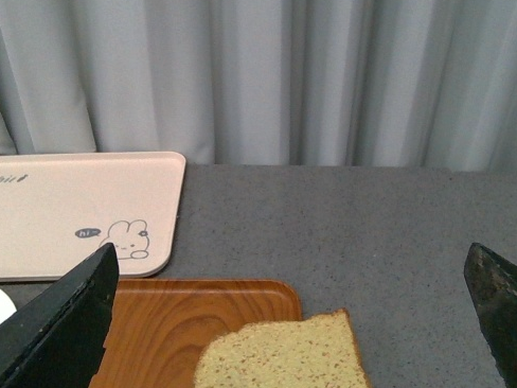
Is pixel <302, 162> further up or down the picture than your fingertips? Up.
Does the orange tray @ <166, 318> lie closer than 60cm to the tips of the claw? Yes.
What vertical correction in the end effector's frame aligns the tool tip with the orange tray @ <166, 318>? Down 28.4cm.
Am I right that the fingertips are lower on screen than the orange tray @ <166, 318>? No.
